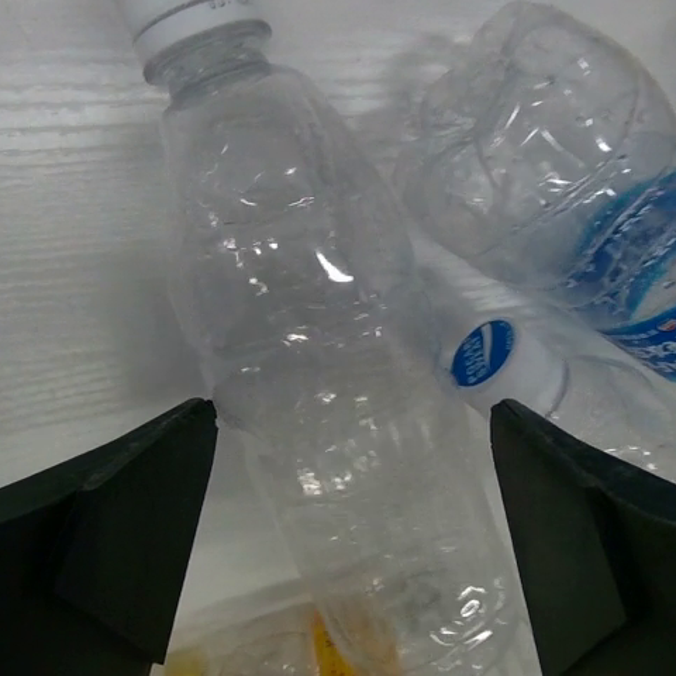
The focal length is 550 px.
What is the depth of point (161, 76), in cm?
13.7
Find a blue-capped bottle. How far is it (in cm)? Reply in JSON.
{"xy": [554, 169], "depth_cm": 13.5}
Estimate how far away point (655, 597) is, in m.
0.063
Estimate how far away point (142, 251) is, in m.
0.161
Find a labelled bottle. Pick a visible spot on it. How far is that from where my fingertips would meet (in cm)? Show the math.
Where the fingertips would meet: pixel (352, 406), depth: about 14.9 cm
Labelled bottle: pixel (303, 309), depth: about 14.8 cm
Forward = object depth - fingertip depth = 14.8 - 14.9 = -0.1 cm
Right of the fingertips: about -1.3 cm
Down from the fingertips: about -2.6 cm
Total distance = sqrt(forward^2 + right^2 + down^2) = sqrt((-0.1)^2 + (-1.3)^2 + (-2.6)^2) = 2.9 cm
